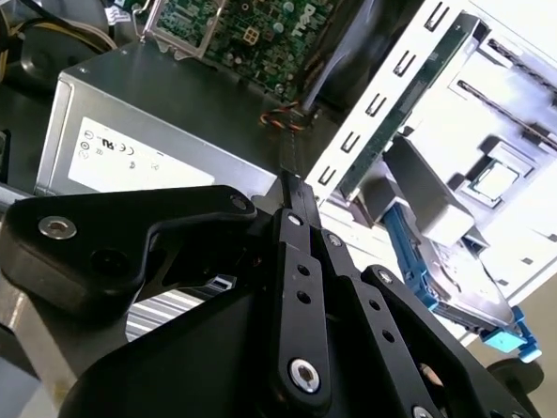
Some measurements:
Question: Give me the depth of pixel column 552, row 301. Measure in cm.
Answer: ~159.0 centimetres

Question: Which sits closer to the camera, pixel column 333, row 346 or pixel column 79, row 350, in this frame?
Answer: pixel column 79, row 350

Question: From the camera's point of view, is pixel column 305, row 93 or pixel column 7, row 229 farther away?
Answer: pixel column 305, row 93

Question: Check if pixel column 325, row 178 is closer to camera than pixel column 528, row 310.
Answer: yes

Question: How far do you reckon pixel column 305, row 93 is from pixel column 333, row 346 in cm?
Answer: ~15.1 centimetres

